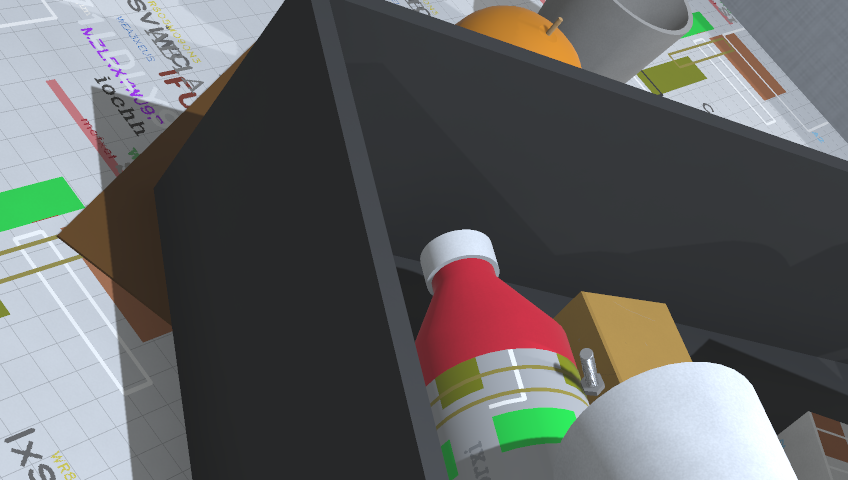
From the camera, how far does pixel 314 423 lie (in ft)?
1.520

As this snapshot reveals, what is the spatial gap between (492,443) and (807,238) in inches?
9.62

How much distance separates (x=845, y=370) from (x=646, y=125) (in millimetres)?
253

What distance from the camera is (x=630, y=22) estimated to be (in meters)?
0.742

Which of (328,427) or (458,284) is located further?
(458,284)

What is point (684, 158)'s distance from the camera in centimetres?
64.5

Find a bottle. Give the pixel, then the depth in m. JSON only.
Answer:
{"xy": [492, 367], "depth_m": 0.553}

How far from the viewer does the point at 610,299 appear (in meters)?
0.635

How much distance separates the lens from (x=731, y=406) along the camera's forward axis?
47.4 cm

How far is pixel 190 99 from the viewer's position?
2.136 ft

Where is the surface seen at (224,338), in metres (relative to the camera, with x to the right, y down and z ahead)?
(-0.068, 0.034, 0.525)

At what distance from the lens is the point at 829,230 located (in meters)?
0.710

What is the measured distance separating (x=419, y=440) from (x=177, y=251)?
18.6 centimetres

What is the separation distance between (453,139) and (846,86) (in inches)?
23.98

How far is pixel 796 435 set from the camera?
2.328ft

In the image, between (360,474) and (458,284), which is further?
(458,284)

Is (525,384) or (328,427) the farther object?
(525,384)

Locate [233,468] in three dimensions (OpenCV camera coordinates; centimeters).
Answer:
(-6.2, 7.4, 50.0)
